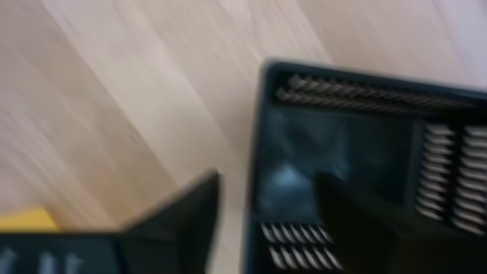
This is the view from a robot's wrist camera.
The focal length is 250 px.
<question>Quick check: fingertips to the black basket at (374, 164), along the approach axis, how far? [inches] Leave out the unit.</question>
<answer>3</answer>
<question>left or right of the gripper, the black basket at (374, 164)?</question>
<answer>right</answer>
